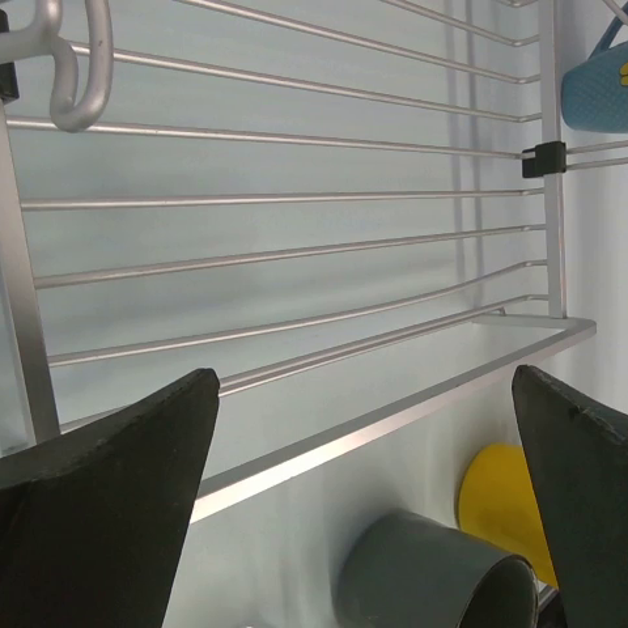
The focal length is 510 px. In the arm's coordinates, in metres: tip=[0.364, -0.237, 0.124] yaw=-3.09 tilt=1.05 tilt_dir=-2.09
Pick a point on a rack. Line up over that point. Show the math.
Rack: pixel (241, 483)
Where the gripper would land: (192, 346)
Offset right in the picture ≈ -0.026 m (as if seen from straight overhead; perspective puts the point's pixel right of the landing spot)
Offset up in the picture ≈ -0.032 m
Picture right, in the arm's axes = (cos(yaw), sin(yaw)) = (cos(-3.09), sin(-3.09)) = (-0.999, -0.052)
Picture up, in the arm's axes = (-sin(yaw), cos(yaw)) = (0.052, -0.999)
Move = offset right · picture right + offset up · picture up = -0.026 · (-0.999, -0.052) + (-0.032) · (0.052, -0.999) = (0.024, 0.033) m
Goal = tip + move = (0.364, -0.237) + (0.024, 0.033) = (0.388, -0.204) m
Distance to move = √(0.024² + 0.033²) = 0.041 m
Lined up before the move (within 0.02 m)? 0.041 ≥ 0.02, so no
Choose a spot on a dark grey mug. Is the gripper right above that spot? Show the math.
Dark grey mug: pixel (415, 572)
Where the gripper would land: (192, 346)
Offset right in the picture ≈ 0.101 m
Offset up in the picture ≈ -0.127 m
Picture right, in the arm's axes = (cos(yaw), sin(yaw)) = (cos(-3.09), sin(-3.09)) = (-0.999, -0.052)
Picture up, in the arm's axes = (-sin(yaw), cos(yaw)) = (0.052, -0.999)
Move = offset right · picture right + offset up · picture up = 0.101 · (-0.999, -0.052) + (-0.127) · (0.052, -0.999) = (-0.108, 0.122) m
Goal = tip + move = (0.364, -0.237) + (-0.108, 0.122) = (0.256, -0.115) m
Distance to move = √((-0.108)² + 0.122²) = 0.163 m
Lined up (within 0.02 m)? 0.163 ≥ 0.02, so no
